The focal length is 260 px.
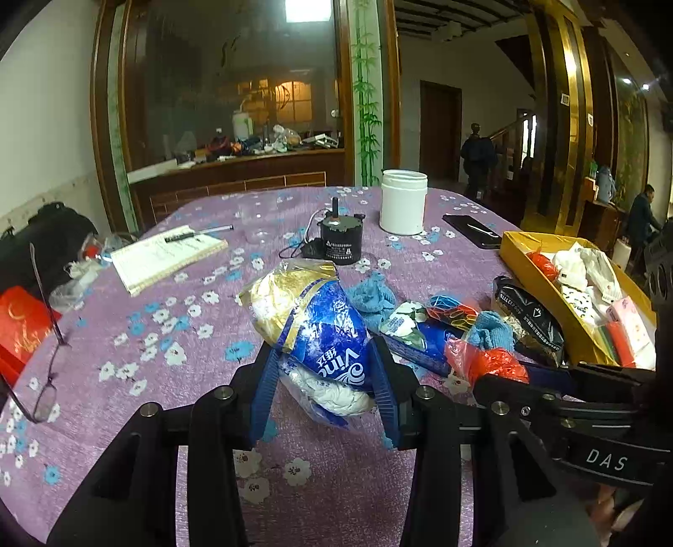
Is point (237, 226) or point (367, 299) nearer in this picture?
point (367, 299)

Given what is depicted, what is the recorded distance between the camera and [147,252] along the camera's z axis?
1.331 feet

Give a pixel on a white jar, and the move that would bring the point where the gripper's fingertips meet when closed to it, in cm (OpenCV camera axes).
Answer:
(403, 202), offset (13.8, -15.9, 28.5)

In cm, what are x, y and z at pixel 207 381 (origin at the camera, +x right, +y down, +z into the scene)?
(-9.9, 9.0, 19.3)

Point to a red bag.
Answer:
(21, 324)

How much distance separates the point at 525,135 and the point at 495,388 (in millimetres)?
4367

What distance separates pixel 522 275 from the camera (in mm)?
290

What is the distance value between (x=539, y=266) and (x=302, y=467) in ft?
1.241

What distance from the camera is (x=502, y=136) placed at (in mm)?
2422

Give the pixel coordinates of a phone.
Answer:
(473, 232)

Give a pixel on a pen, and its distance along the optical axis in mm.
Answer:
(179,237), 457 mm

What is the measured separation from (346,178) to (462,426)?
1334mm

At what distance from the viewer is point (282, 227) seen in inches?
19.17

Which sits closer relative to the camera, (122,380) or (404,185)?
(122,380)

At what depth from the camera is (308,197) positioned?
0.638 m

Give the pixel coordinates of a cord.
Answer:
(306, 231)

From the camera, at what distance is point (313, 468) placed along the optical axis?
0.131 metres

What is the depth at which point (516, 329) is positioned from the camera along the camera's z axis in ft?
0.666

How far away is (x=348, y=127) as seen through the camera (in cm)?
114.7

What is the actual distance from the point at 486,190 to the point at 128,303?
3714 millimetres

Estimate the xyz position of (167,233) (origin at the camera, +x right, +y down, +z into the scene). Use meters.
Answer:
(-0.334, -0.091, 0.481)

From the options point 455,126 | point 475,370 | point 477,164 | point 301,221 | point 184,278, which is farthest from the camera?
point 455,126
